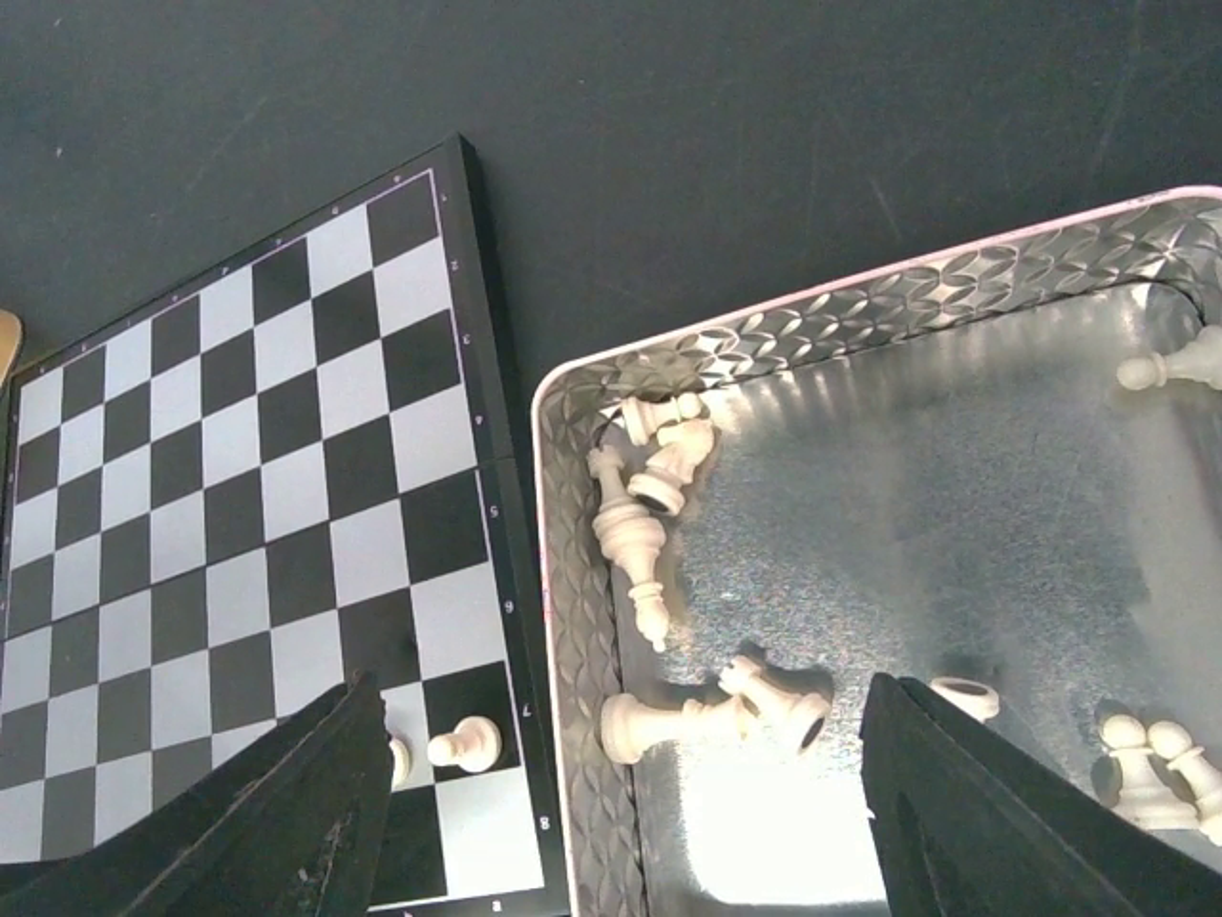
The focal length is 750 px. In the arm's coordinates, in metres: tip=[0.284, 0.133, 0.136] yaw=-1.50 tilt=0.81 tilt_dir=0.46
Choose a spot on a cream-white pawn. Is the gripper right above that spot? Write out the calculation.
Cream-white pawn: pixel (1148, 803)
Spot straight below the gripper: (783, 696)
Offset right in the image ≈ 0.079 m
Offset up in the image ≈ -0.023 m
Image right, in the arm's axes = (cos(yaw), sin(yaw)) = (cos(-1.50), sin(-1.50)) = (0.071, -0.997)
Image up, in the arm's axes = (-sin(yaw), cos(yaw)) = (0.997, 0.071)
Move = offset right × image right + offset up × image up = 0.079 × (0.071, -0.997) + (-0.023) × (0.997, 0.071) = (-0.017, -0.080) m
New position = tip + move = (0.284, 0.133) + (-0.017, -0.080) = (0.267, 0.053) m
Length of the move = √((-0.017)² + (-0.080)²) = 0.082 m
Lined up (within 0.02 m)? 0.082 ≥ 0.02, so no
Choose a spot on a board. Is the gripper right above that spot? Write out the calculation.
Board: pixel (264, 497)
Spot straight below the gripper: (783, 696)
Offset right in the image ≈ -0.192 m
Offset up in the image ≈ 0.071 m
Image right, in the arm's axes = (cos(yaw), sin(yaw)) = (cos(-1.50), sin(-1.50)) = (0.071, -0.997)
Image up, in the arm's axes = (-sin(yaw), cos(yaw)) = (0.997, 0.071)
Move = offset right × image right + offset up × image up = -0.192 × (0.071, -0.997) + 0.071 × (0.997, 0.071) = (0.057, 0.196) m
New position = tip + move = (0.284, 0.133) + (0.057, 0.196) = (0.341, 0.329) m
Length of the move = √(0.057² + 0.196²) = 0.204 m
Lined up (within 0.02 m)? 0.204 ≥ 0.02, so no
